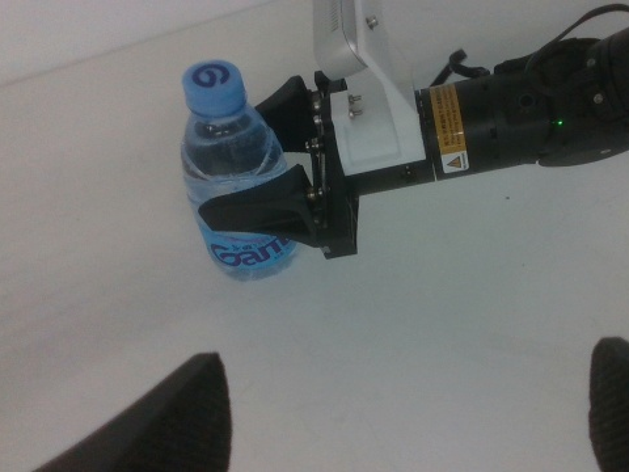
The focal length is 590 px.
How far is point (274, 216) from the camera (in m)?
0.35
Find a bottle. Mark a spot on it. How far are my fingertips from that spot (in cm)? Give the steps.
Where the fingertips would meet: pixel (415, 390), depth ≈ 11.9 cm
Bottle: pixel (236, 182), depth ≈ 33.9 cm
Forward = object depth - fingertip depth = 33.9 - 11.9 = 22.0 cm
Right of the fingertips ≈ -9.5 cm
Down from the fingertips ≈ -6.1 cm
Distance = √(forward² + right² + down²) = √(22.0² + (-9.5)² + (-6.1)²) = 24.7 cm
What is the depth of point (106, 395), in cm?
37.9
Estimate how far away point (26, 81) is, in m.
0.55
